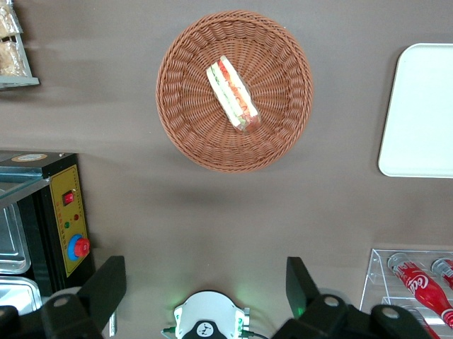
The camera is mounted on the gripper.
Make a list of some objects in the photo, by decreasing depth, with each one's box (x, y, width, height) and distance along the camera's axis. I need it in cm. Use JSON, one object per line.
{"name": "clear plastic bin", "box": [360, 249, 93, 90], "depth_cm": 69.3}
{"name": "white rectangular tray", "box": [379, 44, 74, 134], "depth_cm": 57.8}
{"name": "red cola bottle", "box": [387, 253, 66, 75], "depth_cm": 55.7}
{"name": "round wicker basket", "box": [156, 11, 157, 161], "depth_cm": 53.3}
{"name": "plastic-wrapped bread", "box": [206, 56, 55, 77], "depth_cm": 46.7}

